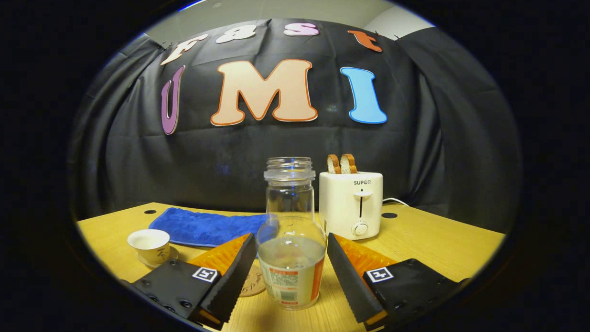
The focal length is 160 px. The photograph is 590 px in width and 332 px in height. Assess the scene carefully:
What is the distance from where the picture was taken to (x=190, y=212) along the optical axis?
0.385 metres

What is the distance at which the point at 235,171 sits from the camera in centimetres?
50.0

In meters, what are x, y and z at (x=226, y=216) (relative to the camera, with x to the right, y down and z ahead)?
(-0.196, 0.162, 0.381)

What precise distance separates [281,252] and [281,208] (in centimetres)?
4.0

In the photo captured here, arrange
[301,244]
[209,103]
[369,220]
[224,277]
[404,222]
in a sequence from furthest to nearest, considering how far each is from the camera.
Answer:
[209,103] → [404,222] → [369,220] → [301,244] → [224,277]

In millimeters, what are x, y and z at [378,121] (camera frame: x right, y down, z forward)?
(320, -195, 501)

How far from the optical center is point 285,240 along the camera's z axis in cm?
10.0

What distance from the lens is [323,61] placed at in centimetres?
49.2

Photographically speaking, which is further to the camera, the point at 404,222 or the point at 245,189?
the point at 245,189

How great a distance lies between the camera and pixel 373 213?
0.278 metres

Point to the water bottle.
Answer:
(290, 242)

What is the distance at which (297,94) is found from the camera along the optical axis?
0.485 m

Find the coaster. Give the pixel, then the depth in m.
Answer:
[250,282], 0.162 m

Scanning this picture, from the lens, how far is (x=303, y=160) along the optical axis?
113 mm

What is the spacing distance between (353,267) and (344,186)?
0.220m

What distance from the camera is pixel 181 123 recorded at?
47.2 centimetres

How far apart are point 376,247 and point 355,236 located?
5.7 centimetres

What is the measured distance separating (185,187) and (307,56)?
80.2 cm

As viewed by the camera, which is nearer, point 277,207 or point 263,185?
point 277,207

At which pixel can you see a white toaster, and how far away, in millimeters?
(350, 203), 284 millimeters

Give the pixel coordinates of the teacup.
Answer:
(149, 242)
